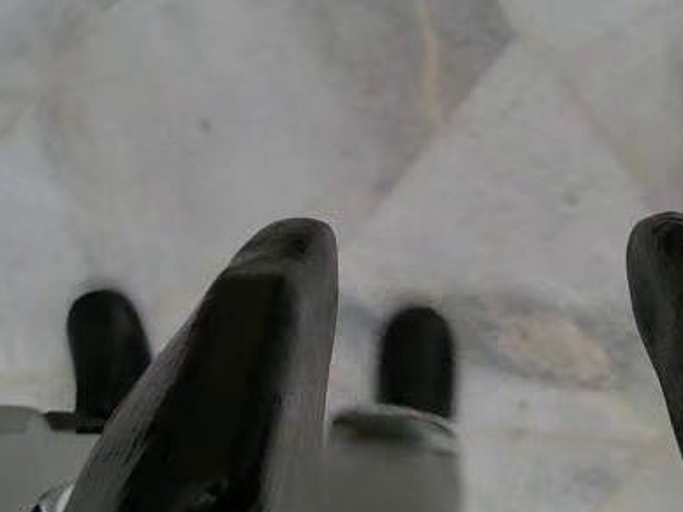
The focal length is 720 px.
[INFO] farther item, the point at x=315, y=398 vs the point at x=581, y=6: point at x=581, y=6
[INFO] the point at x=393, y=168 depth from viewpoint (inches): 25.9
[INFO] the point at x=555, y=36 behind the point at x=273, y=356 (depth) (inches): 22.3
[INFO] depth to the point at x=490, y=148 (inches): 25.3
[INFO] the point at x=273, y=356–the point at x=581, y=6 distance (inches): 25.7
